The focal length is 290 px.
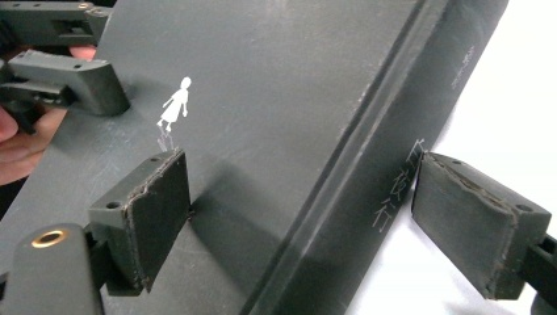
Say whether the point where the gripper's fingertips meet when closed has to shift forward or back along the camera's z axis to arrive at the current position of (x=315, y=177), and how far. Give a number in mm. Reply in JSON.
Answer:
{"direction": "back", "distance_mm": 26}

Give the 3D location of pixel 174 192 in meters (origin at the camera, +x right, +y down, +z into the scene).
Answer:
(-0.030, 0.010, 0.082)

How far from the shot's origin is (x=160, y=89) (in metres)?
0.124

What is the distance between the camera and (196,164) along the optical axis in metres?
0.109

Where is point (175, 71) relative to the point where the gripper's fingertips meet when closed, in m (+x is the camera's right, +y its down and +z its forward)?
(-0.053, -0.046, 0.010)

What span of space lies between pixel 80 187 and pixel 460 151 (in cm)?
16.6

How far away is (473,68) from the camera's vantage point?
0.108 metres

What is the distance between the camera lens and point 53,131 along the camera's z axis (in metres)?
0.169

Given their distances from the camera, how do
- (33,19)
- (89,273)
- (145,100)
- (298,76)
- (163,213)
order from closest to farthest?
(89,273) < (163,213) < (298,76) < (145,100) < (33,19)

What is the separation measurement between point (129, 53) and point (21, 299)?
0.402 feet

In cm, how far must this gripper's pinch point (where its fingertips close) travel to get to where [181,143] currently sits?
4.9

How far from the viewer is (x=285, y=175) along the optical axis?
0.298ft

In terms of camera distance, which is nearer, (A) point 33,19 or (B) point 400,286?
(B) point 400,286

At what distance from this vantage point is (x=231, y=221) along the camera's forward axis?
0.314 feet

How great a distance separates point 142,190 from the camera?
68 mm

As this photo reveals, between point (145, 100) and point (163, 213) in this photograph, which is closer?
point (163, 213)

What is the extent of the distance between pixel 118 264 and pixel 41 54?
4.22 inches

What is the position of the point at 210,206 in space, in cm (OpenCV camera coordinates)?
(-2.3, 1.6, 9.7)

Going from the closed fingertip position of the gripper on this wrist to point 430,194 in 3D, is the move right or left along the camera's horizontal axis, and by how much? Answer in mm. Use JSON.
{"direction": "right", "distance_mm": 35}

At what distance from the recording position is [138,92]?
0.426 ft

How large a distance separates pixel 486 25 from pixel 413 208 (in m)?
0.074

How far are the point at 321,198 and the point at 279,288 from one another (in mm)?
29

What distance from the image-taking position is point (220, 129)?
107mm

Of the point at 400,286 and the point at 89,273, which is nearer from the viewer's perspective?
the point at 89,273

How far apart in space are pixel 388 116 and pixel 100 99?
0.116 metres

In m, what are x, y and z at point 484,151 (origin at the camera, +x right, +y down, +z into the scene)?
(0.075, -0.002, 0.103)

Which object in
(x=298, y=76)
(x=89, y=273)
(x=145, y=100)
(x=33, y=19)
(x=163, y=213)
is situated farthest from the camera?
(x=33, y=19)
